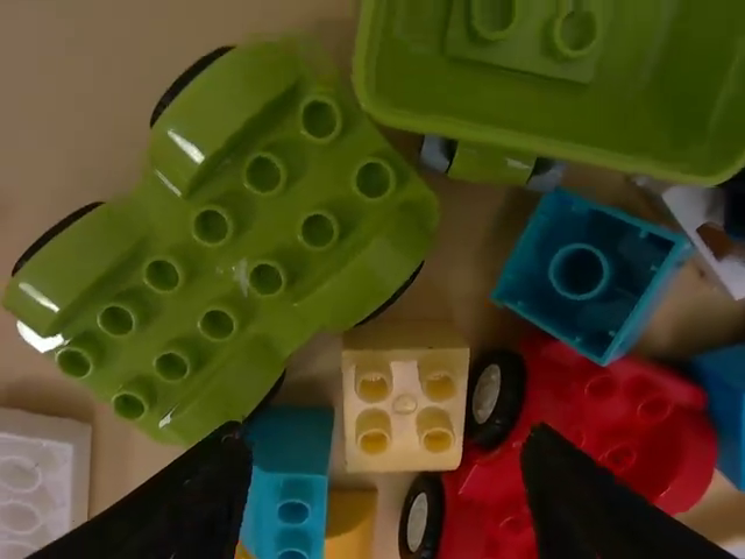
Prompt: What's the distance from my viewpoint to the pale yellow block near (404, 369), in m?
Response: 0.115

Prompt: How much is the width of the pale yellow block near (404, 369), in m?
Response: 0.031

